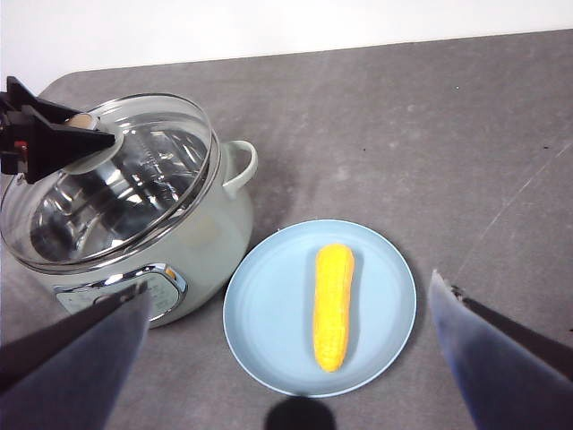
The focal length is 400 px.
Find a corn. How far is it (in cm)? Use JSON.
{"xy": [335, 259], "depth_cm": 42.3}
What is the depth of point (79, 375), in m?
0.09
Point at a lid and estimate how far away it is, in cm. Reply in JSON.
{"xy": [98, 206], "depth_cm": 51.0}
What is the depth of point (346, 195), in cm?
53.4
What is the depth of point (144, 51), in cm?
91.0
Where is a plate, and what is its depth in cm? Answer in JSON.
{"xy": [269, 299], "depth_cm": 45.0}
